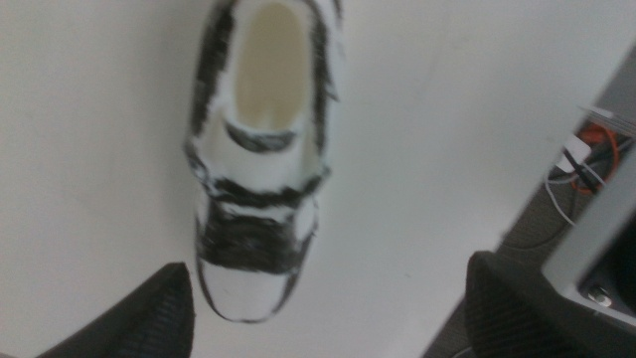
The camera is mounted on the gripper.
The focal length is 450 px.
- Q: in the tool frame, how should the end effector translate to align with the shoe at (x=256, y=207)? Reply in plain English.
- Adjust 25 millimetres to the left and 6 millimetres up.
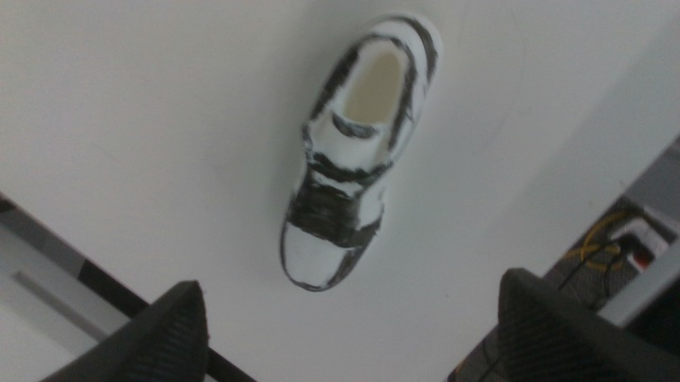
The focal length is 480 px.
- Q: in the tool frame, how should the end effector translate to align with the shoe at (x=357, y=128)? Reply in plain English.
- Adjust 4 millimetres to the right and 21 millimetres up.
